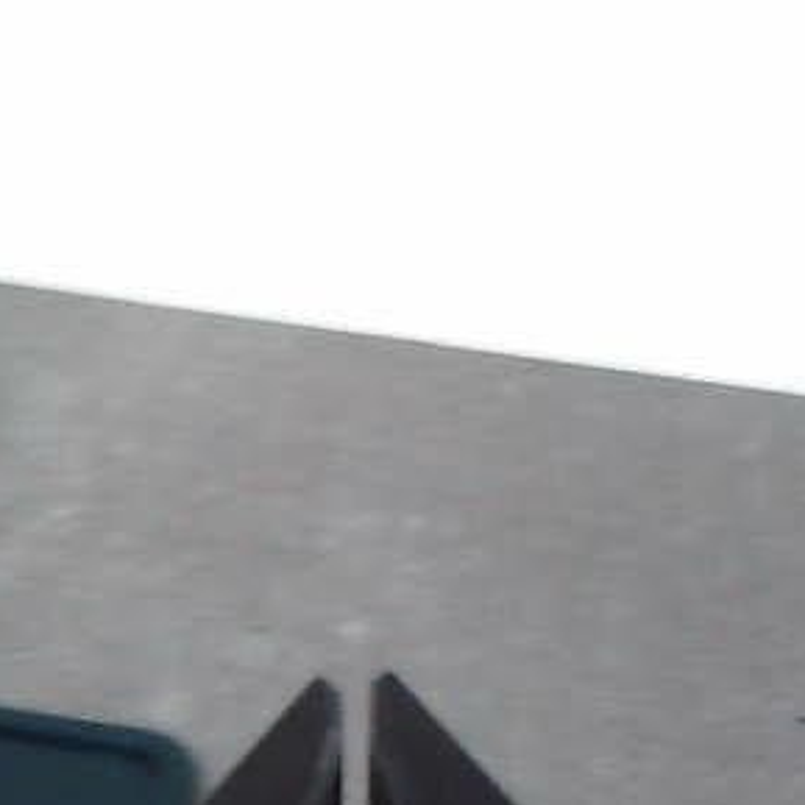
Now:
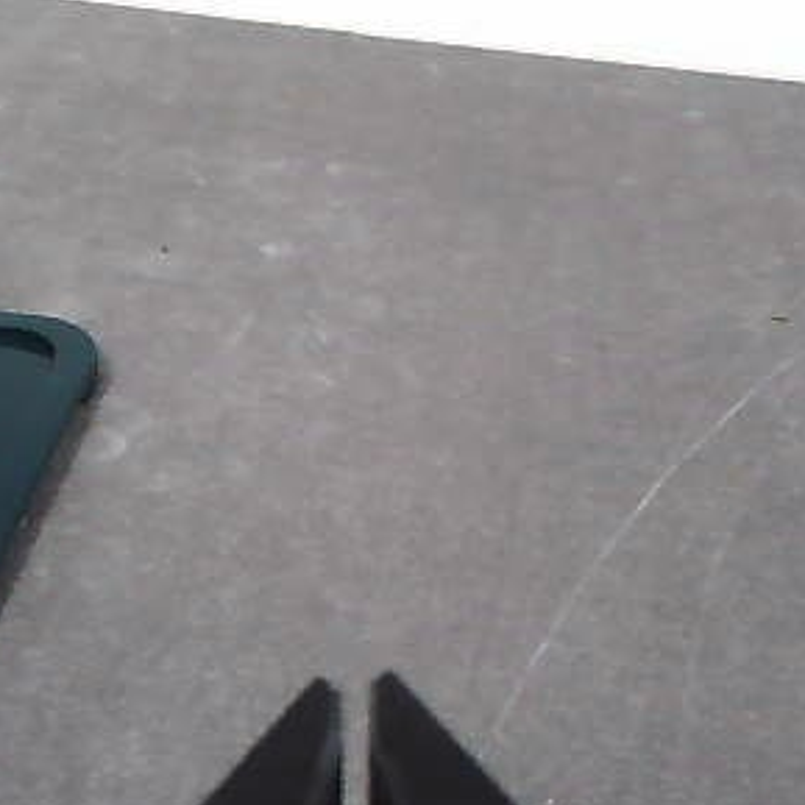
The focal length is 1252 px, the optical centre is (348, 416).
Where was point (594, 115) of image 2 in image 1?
[653, 450]
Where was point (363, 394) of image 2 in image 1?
out of view
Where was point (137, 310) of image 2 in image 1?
[233, 708]
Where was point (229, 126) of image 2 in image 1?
[322, 471]
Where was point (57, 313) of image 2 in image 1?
[161, 717]
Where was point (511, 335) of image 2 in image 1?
[556, 739]
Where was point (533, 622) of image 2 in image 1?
out of view
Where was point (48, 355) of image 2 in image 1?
[150, 774]
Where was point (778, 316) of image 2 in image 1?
[802, 716]
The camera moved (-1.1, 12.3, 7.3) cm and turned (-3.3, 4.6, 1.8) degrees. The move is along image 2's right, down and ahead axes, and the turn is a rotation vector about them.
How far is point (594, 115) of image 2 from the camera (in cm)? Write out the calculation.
Same point in image 1: (653, 450)
Lens distortion: small
Corrected for the turn = (653, 450) rotated by (3.3, -4.6, -1.8) degrees = (548, 370)
Parallax in y = 370 − 115 = 255 px
Pixels from centre = 370 − 416 = -46 px
Depth = (focal length × move down − pixels from centre × move ahead) ÷ parallax = (1252 × 12.3 − (-46) × 7.3) ÷ 255 = (15399.6 − (-335.8)) ÷ 255 = 15735.4 ÷ 255 = 61.7 cm
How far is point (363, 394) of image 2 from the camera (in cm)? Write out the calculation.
Same point in image 1: out of view, so can't triangulate
Depth ≈ 38.7 cm
